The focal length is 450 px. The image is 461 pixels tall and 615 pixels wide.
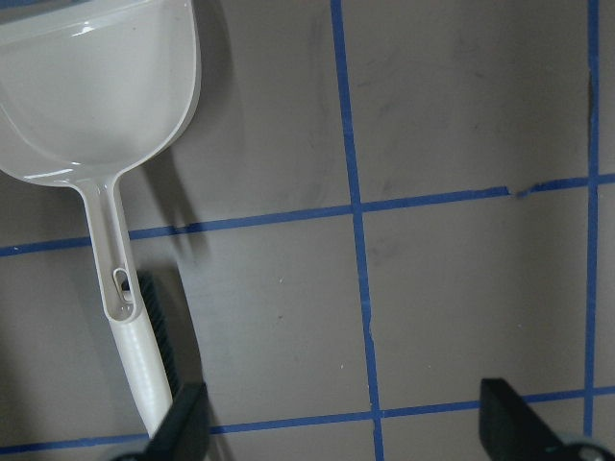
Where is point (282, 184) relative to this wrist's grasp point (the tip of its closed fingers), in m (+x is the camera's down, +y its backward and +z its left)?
(-0.105, -0.287, 0.038)

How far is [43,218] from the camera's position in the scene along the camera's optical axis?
1.507 ft

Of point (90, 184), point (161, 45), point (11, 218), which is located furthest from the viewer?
point (11, 218)

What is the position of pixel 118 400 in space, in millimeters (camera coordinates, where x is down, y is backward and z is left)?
(190, -504, 215)

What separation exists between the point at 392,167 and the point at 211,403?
0.33m

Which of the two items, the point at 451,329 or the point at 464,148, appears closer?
the point at 464,148

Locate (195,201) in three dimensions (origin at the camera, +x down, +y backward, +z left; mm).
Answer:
(-31, -453, 115)

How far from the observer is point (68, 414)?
1.670 ft

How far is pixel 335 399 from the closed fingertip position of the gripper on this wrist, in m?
0.36

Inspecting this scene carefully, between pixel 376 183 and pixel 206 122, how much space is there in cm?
17.8

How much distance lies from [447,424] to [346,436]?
4.52 inches

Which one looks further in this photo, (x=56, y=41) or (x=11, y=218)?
(x=11, y=218)

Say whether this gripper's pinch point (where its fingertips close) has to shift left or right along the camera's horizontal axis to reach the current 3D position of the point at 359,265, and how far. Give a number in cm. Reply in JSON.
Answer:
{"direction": "right", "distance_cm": 4.1}

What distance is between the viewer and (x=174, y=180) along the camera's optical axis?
17.66 inches

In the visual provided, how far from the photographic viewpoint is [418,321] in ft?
1.56

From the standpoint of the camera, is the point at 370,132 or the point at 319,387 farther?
the point at 319,387

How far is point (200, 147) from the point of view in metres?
0.44

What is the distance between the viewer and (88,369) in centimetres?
49.6

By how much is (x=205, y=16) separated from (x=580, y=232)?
42.6 centimetres

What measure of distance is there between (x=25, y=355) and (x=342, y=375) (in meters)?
0.35

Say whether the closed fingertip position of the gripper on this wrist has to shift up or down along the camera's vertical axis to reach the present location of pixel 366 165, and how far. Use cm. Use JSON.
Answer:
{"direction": "up", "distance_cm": 12.3}

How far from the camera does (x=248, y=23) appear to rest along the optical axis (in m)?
0.42

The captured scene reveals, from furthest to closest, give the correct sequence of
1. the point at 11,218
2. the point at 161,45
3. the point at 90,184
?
the point at 11,218 > the point at 161,45 > the point at 90,184

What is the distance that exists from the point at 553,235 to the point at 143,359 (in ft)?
1.40

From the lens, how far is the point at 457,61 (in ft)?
1.38

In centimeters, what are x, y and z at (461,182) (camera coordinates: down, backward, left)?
(-4.9, -44.3, -15.2)

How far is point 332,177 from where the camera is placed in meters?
0.45
